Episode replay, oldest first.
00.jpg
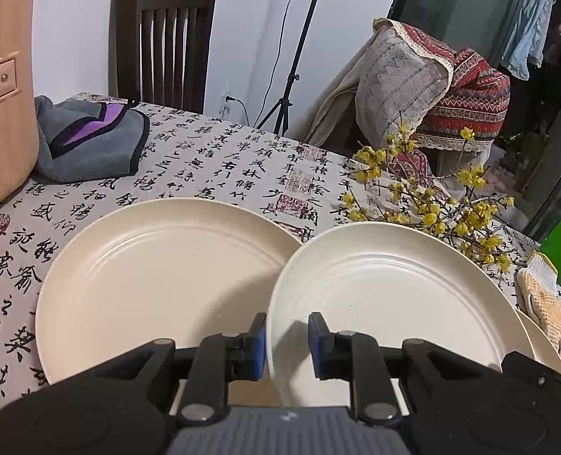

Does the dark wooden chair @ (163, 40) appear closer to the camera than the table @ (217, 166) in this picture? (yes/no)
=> No
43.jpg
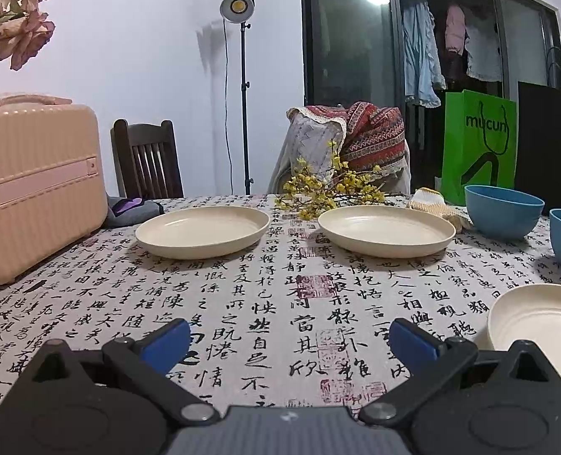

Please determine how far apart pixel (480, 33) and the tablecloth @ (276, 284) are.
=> ~341.5 centimeters
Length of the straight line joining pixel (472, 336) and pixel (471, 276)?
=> ~12.6 centimeters
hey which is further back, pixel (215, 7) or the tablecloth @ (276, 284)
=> Pixel (215, 7)
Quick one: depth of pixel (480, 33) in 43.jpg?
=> ~220.9 centimeters
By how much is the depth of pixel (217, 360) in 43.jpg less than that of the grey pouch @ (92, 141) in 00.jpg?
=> 9.6 centimeters
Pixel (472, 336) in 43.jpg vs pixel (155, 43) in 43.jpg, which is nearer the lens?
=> Pixel (472, 336) in 43.jpg
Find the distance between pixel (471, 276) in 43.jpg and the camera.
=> ~31.8 centimeters
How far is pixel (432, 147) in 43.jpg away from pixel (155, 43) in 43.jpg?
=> ~334.0 centimeters
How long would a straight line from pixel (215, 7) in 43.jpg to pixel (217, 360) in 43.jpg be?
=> ~214.6 centimeters
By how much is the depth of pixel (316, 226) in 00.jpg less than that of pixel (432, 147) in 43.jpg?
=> 310.5 centimeters
